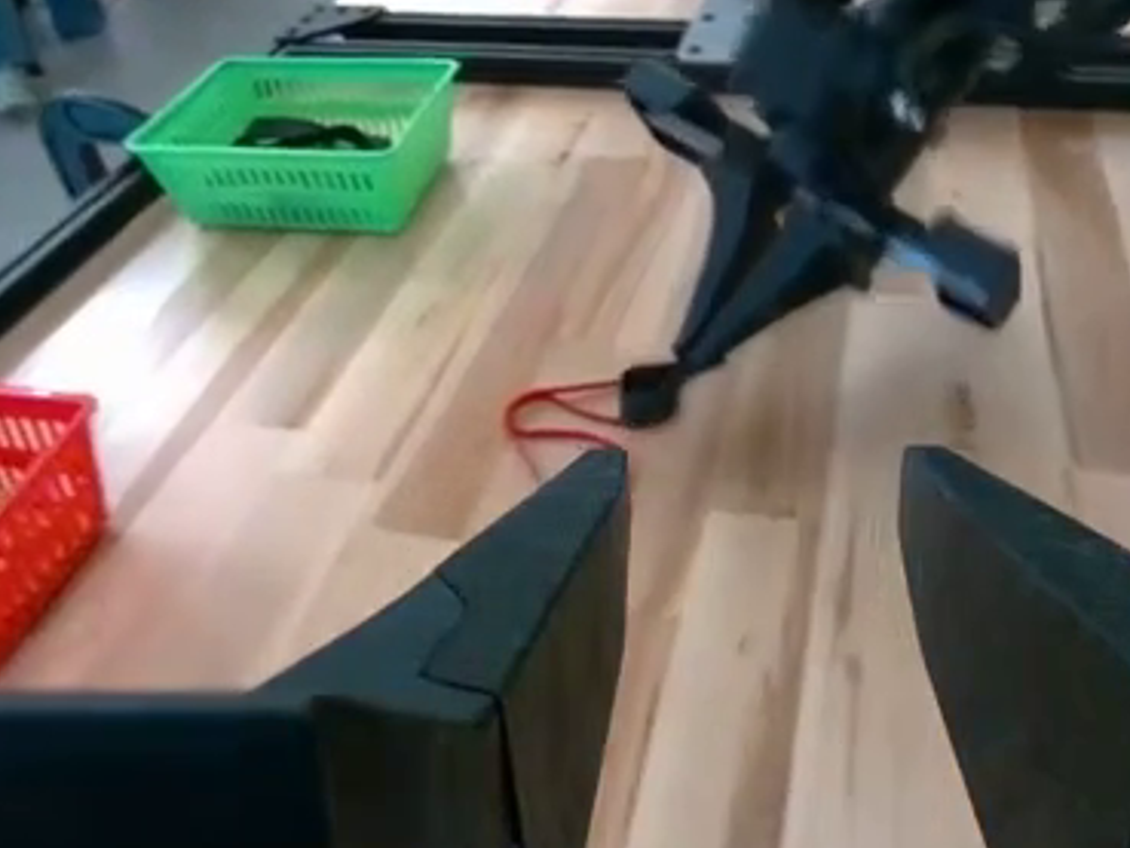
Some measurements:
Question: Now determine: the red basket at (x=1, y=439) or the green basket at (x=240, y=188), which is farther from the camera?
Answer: The green basket.

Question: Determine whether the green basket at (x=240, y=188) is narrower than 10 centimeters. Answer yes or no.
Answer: No.

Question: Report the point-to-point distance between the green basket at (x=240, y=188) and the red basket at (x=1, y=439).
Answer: 19.3 centimeters.

